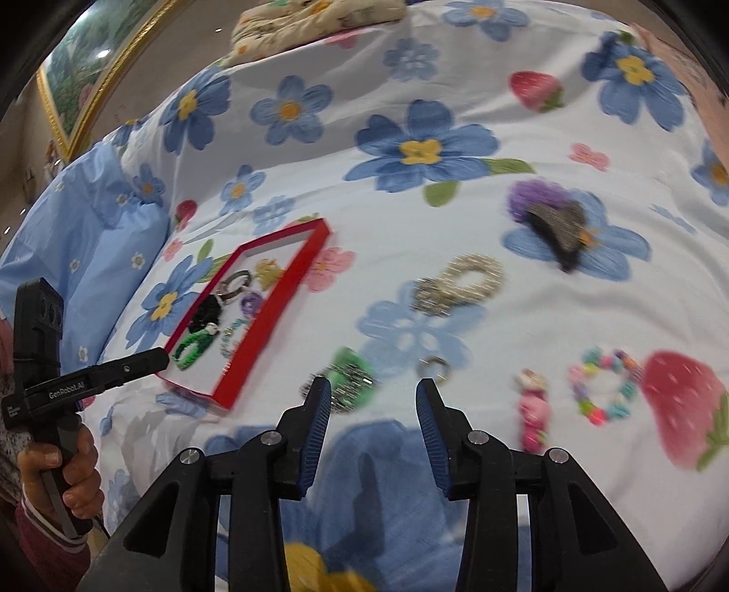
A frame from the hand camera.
Q: What's the depth to the spot at pixel <210, 469>? Use a full sentence.
A: The camera depth at the spot at pixel <210, 469> is 6.0 cm.
Q: What's the depth to the pink charm seen at <533, 410>? Use a full sentence.
A: The camera depth at the pink charm seen at <533, 410> is 14.4 cm.
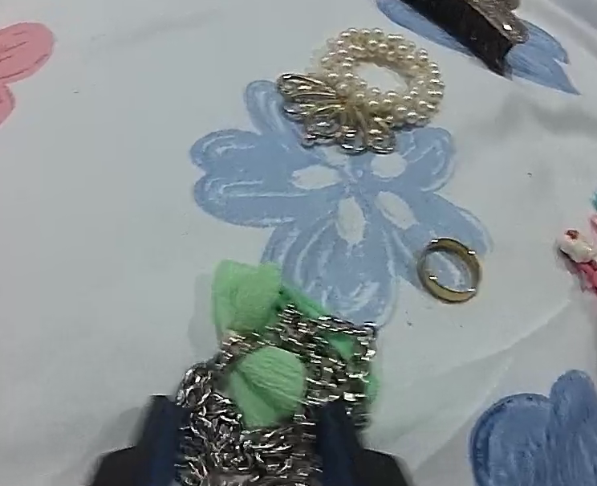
Q: What's the depth to the silver butterfly seen at <372, 89>? Use a full sentence.
A: The camera depth at the silver butterfly seen at <372, 89> is 20.4 cm.
Q: What's the depth to the green scrunchie seen at <264, 322>? Use a full sentence.
A: The camera depth at the green scrunchie seen at <264, 322> is 13.0 cm.
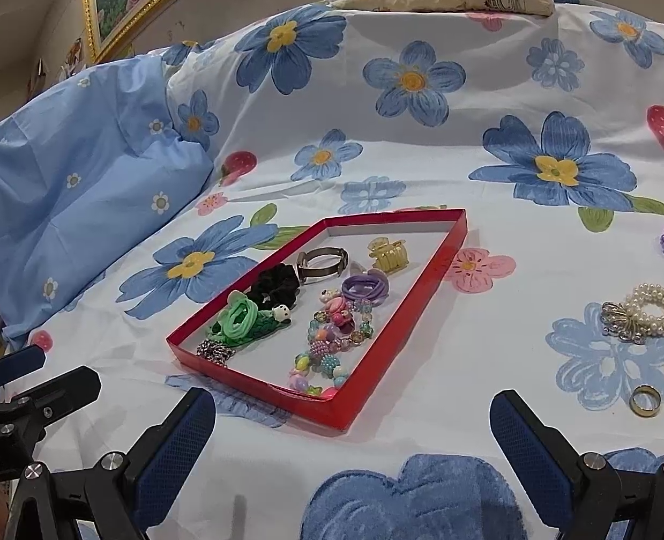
Q: What's the depth to the light blue pillow seen at <75, 194>? Use a full sentence.
A: The camera depth at the light blue pillow seen at <75, 194> is 63.4 cm.
Q: What's the depth to the flower-printed white bedsheet seen at <450, 442>? Use a full sentence.
A: The camera depth at the flower-printed white bedsheet seen at <450, 442> is 15.1 cm.
